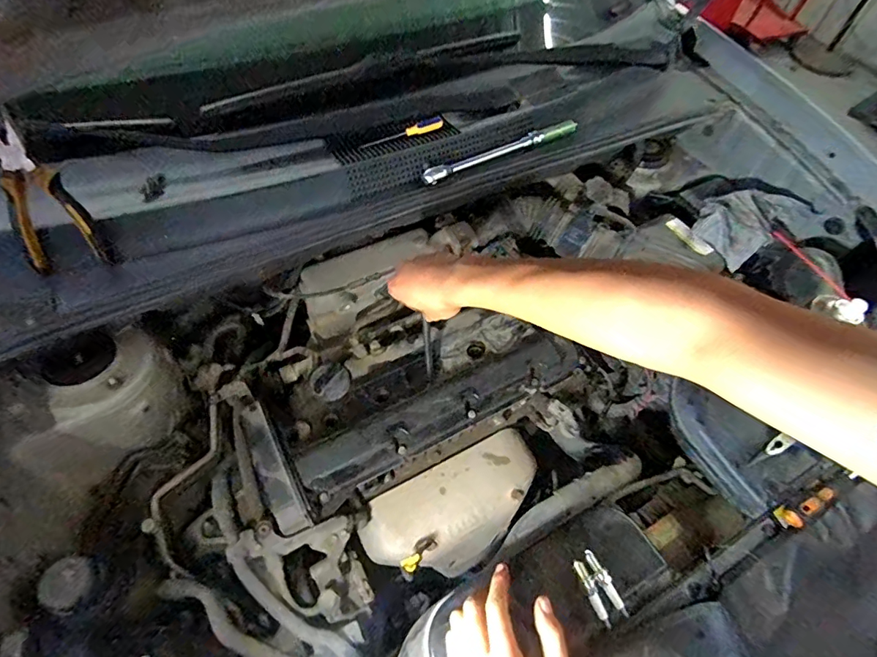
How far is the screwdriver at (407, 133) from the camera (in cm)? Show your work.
Opposite edges: (358, 148), (445, 121)
Real size across the line of sight ≈ 13.6 cm
Apparent size = √((445 − 358)² + (148 − 121)²) = 91 px
Focal length ≈ 470 px
Depth = focal length × real size / apparent size = 470 × 13.6 / 91 = 70.2 cm
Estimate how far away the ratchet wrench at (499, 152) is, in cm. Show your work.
Opposite edges: (422, 180), (577, 123)
Real size across the line of sight ≈ 25.6 cm
Apparent size = √((577 − 422)² + (180 − 123)²) = 165 px
Depth = focal length × real size / apparent size = 470 × 25.6 / 165 = 72.9 cm
